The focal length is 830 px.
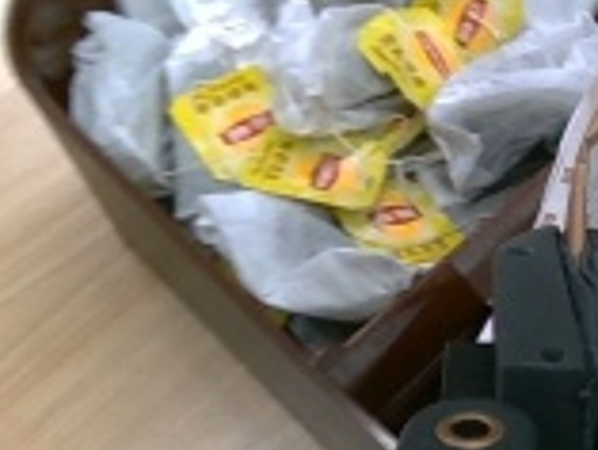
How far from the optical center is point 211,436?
0.213 m

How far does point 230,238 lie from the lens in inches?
7.31

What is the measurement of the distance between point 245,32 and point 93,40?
0.123ft

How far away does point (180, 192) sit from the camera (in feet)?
0.697

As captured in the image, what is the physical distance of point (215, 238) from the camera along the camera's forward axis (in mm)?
190

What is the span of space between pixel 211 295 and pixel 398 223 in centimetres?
4.9

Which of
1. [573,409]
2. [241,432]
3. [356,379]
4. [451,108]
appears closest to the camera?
[573,409]

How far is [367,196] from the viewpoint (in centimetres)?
19.9

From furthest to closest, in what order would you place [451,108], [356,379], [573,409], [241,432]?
[241,432]
[451,108]
[356,379]
[573,409]

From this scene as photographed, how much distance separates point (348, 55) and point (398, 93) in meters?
0.016

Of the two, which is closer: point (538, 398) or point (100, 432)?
point (538, 398)

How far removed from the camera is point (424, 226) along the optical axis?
20.3 cm

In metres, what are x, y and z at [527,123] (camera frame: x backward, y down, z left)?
(-0.197, -0.025, -0.055)

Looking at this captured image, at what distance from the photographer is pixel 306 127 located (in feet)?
0.651

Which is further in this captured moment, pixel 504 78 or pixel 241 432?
pixel 241 432

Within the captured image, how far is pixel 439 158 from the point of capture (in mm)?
209

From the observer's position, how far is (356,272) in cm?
16.9

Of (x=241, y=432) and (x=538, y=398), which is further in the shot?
(x=241, y=432)

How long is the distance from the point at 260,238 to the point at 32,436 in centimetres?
8.1

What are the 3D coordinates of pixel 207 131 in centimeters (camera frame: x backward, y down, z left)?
(-21.8, -2.3, 2.1)

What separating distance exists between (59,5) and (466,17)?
101mm

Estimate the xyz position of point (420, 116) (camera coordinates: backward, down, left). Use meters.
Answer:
(-0.211, -0.028, -0.031)

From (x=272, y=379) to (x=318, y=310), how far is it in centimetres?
2.9
